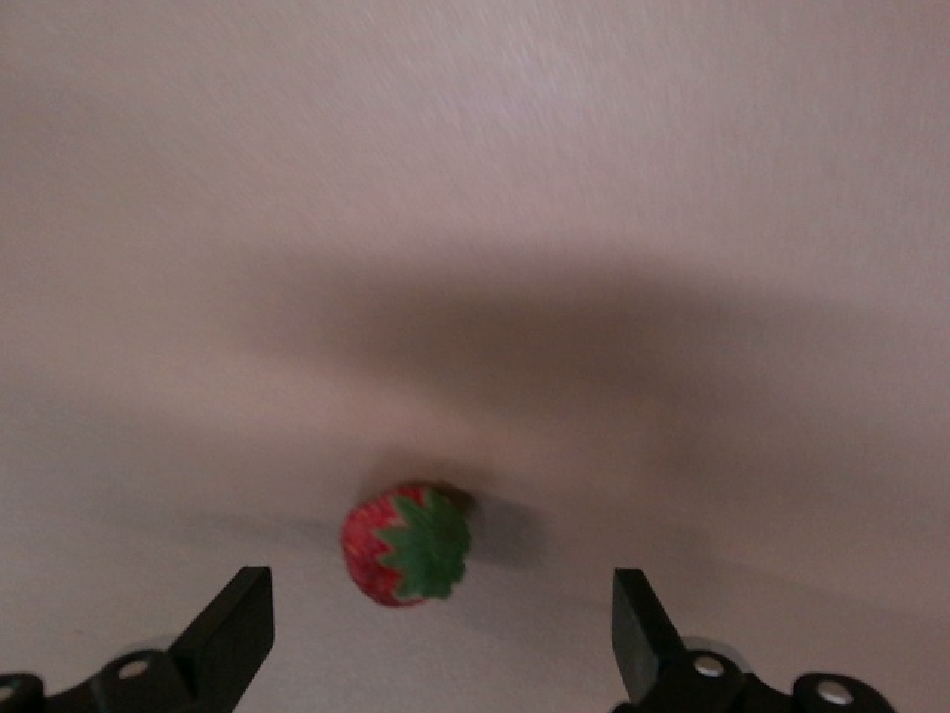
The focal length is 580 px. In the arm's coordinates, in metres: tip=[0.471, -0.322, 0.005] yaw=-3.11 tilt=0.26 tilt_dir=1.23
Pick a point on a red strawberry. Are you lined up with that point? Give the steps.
Red strawberry: pixel (404, 538)
Spot straight below the gripper: (443, 580)
Error right in the picture ≈ -0.011 m
Error up in the picture ≈ 0.015 m
Picture right, in the arm's axes = (cos(yaw), sin(yaw)) = (cos(-3.11), sin(-3.11)) = (-1.000, -0.032)
Picture up, in the arm's axes = (-sin(yaw), cos(yaw)) = (0.032, -1.000)
Move = error right · picture right + error up · picture up = -0.011 · (-1.000, -0.032) + 0.015 · (0.032, -1.000) = (0.011, -0.015) m
Goal = tip + move = (0.471, -0.322) + (0.011, -0.015) = (0.482, -0.337) m
Distance to move = √(0.011² + (-0.015)²) = 0.019 m
Lined up (within 0.02 m)? 0.019 < 0.02, so yes
